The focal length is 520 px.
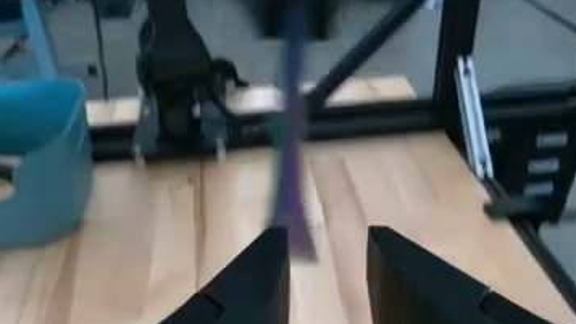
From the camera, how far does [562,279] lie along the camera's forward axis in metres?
0.498

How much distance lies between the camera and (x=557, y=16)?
11.576 ft

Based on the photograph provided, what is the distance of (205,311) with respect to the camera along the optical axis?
2.70 inches

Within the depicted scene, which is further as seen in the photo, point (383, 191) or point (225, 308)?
point (383, 191)

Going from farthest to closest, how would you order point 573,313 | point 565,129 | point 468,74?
point 565,129 > point 468,74 > point 573,313

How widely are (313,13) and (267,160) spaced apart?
59.6 centimetres

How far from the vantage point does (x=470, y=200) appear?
0.602 meters

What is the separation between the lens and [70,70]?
2.951 metres

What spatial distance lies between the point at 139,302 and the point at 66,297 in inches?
2.86

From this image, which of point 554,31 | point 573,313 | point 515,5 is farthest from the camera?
point 515,5

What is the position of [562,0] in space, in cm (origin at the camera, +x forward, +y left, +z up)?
(379.6, -199.4, 117.5)

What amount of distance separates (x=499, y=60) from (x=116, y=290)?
2.961 metres

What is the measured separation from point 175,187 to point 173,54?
0.161m

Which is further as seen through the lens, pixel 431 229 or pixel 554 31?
pixel 554 31

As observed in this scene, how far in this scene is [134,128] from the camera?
2.386 ft

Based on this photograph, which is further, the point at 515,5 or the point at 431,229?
the point at 515,5

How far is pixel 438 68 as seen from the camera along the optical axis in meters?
0.696

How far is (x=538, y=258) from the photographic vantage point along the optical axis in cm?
52.2

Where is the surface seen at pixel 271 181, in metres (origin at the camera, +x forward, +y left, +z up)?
(0.648, 0.020, -0.024)

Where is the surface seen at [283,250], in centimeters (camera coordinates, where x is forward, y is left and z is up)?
(9.3, 0.1, -1.6)

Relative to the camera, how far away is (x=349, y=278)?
1.664 feet

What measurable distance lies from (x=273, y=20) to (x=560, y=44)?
3.596 metres

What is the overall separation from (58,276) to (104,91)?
2.284 meters
